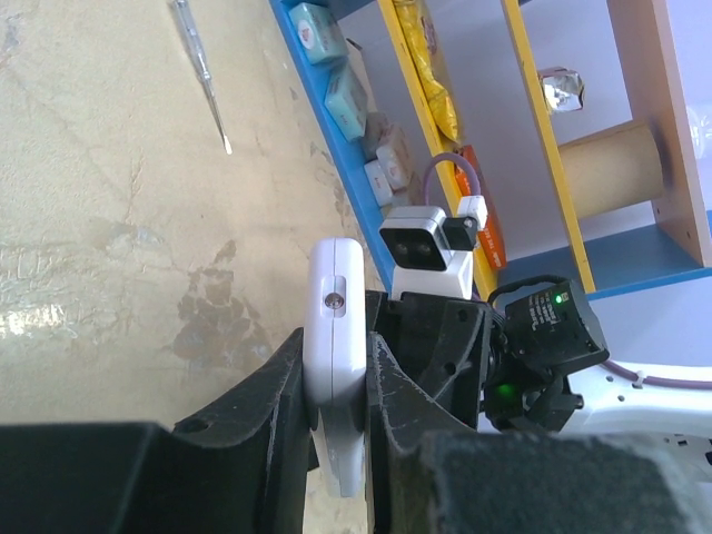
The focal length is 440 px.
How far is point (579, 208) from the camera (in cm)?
57.9
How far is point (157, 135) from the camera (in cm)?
32.5
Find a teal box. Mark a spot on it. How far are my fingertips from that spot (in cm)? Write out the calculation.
Where the fingertips would meet: at (339, 342), depth ≈ 14.8 cm
Teal box: at (347, 99), depth ≈ 60.4 cm
Forward = object depth - fingertip depth = 60.4 - 14.8 = 45.6 cm
Right of the fingertips ≈ -1.4 cm
Down from the fingertips ≈ -26.3 cm
Straight-line distance = sqrt(forward^2 + right^2 + down^2) = sqrt(45.6^2 + (-1.4)^2 + (-26.3)^2) = 52.7 cm
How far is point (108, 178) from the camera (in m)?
0.278
